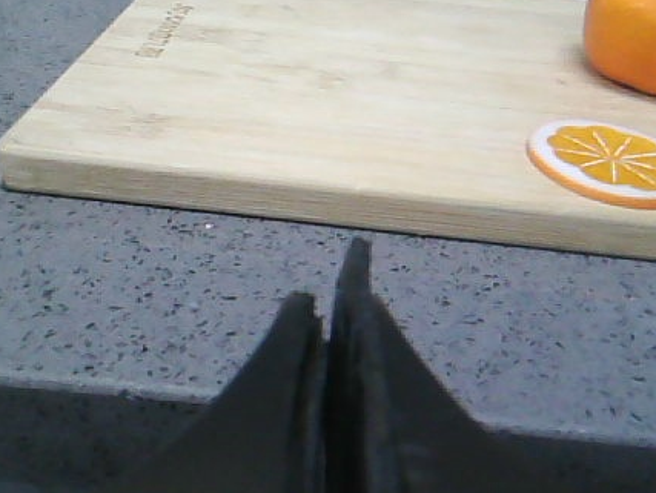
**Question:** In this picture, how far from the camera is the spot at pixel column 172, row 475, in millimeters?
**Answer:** 70 mm

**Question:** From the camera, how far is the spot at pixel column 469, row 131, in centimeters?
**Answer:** 28.3 cm

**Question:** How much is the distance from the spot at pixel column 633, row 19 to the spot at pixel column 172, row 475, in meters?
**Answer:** 0.297 m

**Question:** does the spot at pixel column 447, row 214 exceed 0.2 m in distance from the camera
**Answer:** Yes

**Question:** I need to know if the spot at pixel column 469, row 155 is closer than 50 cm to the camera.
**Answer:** Yes

